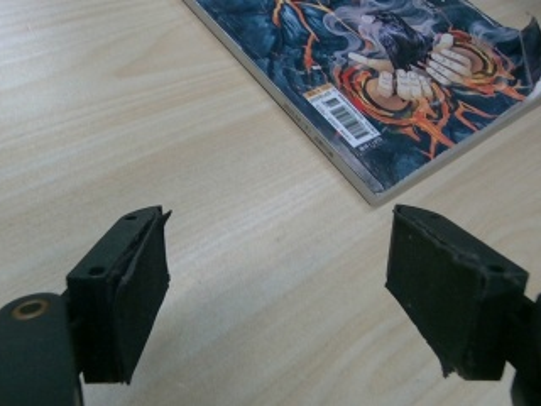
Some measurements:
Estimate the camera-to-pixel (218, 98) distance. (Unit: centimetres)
Pixel (218, 98) is at a depth of 18.7 centimeters.

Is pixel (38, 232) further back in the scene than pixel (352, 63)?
no

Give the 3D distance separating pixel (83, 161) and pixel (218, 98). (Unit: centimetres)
Pixel (83, 161) and pixel (218, 98) are 7.3 centimeters apart.

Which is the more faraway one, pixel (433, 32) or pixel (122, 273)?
Given pixel (433, 32) and pixel (122, 273), the farther one from the lens is pixel (433, 32).

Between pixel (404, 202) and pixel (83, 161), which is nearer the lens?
Checking pixel (83, 161) against pixel (404, 202), the one with less depth is pixel (83, 161).

